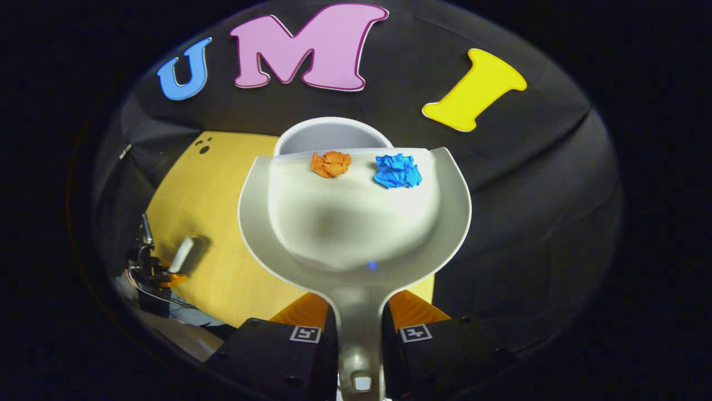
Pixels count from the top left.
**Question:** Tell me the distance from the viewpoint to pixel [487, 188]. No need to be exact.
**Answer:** Approx. 0.57 meters.

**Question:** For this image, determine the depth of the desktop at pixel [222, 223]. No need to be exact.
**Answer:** Approx. 0.40 meters.

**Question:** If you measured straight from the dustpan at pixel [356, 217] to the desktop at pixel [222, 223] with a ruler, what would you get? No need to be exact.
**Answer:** Approx. 0.45 meters.

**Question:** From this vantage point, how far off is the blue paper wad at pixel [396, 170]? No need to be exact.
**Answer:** Approx. 0.17 meters.

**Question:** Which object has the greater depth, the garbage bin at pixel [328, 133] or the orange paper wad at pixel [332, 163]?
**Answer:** The garbage bin.

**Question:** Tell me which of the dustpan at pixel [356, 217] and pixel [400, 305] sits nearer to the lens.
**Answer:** Pixel [400, 305].

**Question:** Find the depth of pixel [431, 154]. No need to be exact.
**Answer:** Approx. 0.18 meters.

